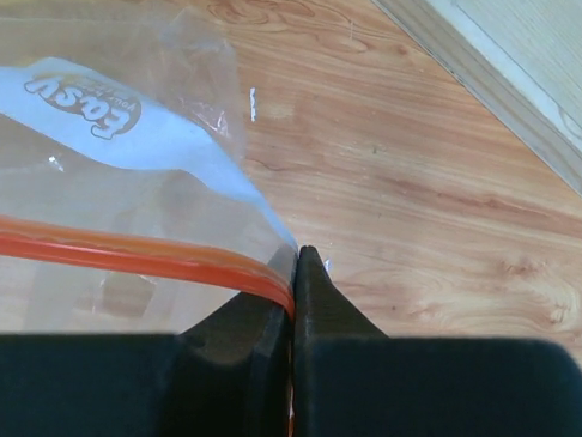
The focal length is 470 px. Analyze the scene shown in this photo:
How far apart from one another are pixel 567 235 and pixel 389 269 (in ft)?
0.61

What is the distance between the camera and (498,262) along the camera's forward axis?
0.42m

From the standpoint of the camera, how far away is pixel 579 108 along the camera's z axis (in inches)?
16.51

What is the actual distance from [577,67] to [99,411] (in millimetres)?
502

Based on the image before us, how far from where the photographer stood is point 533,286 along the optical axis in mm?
429

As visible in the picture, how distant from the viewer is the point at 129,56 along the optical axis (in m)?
0.34

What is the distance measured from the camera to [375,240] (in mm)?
392

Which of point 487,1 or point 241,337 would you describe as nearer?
point 241,337

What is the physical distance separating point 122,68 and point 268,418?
0.33 meters

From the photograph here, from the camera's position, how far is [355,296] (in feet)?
1.29

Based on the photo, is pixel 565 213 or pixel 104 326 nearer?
pixel 104 326

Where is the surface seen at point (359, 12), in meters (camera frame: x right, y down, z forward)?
(0.057, -0.170, 0.372)

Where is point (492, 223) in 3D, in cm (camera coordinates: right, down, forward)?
(18.4, 0.4, 41.5)

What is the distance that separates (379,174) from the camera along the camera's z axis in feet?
1.27

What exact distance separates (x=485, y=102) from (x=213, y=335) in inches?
15.15

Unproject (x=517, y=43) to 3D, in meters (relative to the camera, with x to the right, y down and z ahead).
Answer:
(0.205, -0.158, 0.400)

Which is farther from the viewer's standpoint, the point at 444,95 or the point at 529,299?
the point at 529,299

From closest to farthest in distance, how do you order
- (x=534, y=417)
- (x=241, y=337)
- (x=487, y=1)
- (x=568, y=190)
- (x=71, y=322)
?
(x=534, y=417)
(x=241, y=337)
(x=71, y=322)
(x=487, y=1)
(x=568, y=190)

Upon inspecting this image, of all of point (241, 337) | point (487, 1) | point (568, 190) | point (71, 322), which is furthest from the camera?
point (568, 190)

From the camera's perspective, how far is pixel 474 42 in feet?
1.11

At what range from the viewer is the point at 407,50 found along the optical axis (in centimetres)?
38.4

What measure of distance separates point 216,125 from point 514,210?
0.911ft

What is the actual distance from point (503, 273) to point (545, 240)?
5.5 cm
